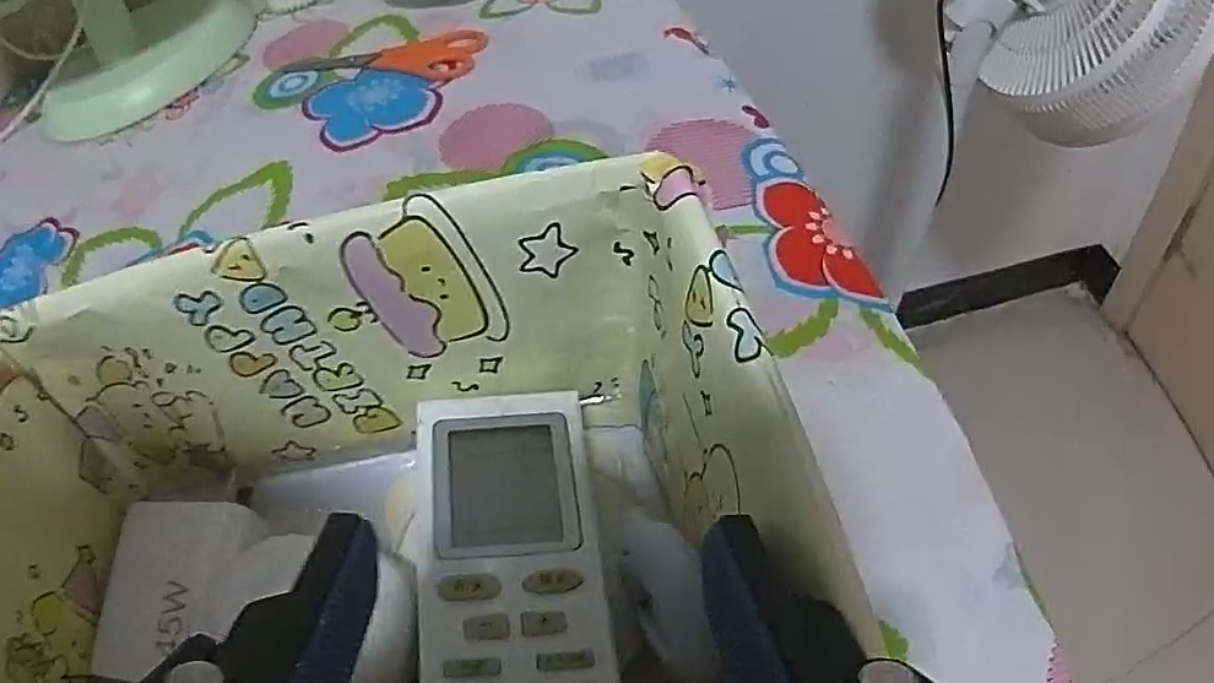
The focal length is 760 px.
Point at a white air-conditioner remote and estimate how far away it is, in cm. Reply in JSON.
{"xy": [514, 607], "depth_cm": 16.2}
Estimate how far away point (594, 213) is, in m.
0.17
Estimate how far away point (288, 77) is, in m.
0.41
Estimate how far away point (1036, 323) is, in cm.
108.1
